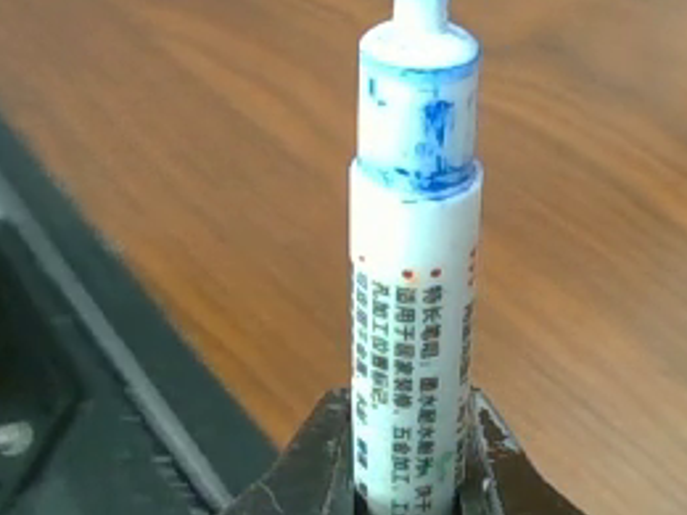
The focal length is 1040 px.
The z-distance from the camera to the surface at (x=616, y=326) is 282 mm.
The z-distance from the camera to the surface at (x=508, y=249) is 313 mm.
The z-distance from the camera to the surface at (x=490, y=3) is 344 mm.
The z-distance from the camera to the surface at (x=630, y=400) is 273 mm.
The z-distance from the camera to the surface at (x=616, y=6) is 311 mm.
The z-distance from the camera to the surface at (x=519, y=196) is 316 mm.
